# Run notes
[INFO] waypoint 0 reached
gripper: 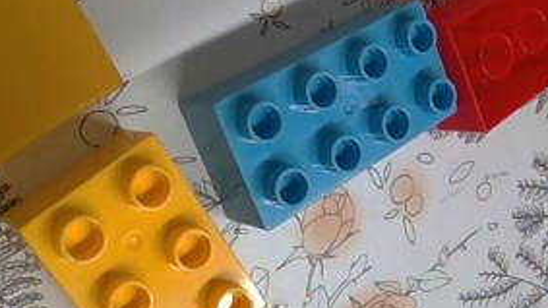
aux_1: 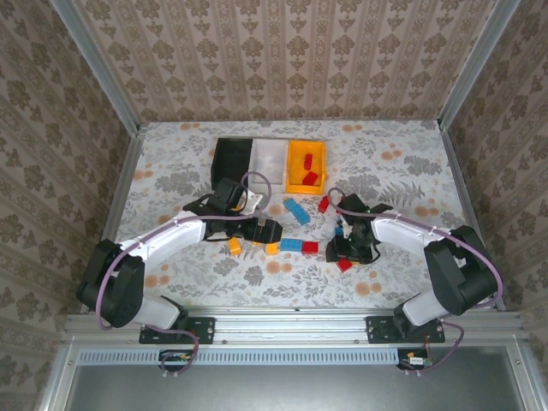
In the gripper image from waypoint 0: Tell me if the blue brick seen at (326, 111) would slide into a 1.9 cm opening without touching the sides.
No.
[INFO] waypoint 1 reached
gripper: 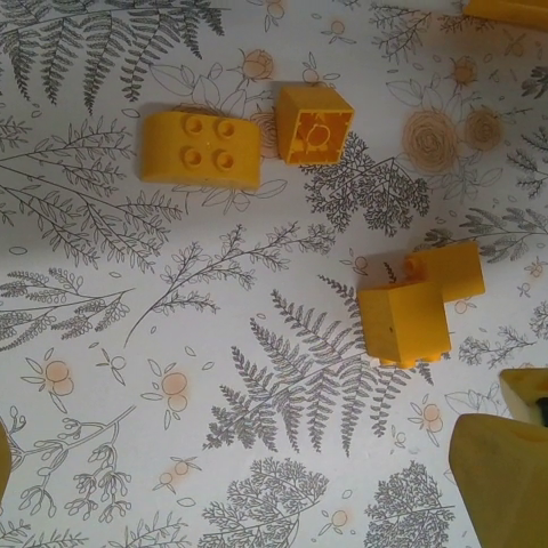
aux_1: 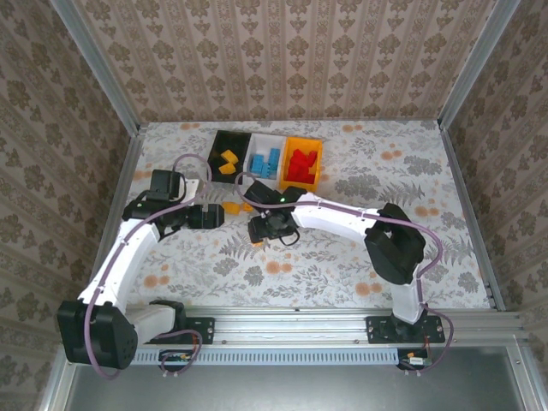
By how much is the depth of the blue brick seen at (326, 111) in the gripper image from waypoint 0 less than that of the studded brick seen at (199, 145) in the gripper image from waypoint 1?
4.2 cm.
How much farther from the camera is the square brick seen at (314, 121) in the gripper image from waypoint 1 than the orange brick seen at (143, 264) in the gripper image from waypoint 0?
7.9 cm.
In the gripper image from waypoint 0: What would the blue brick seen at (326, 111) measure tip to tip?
About 6.6 cm.
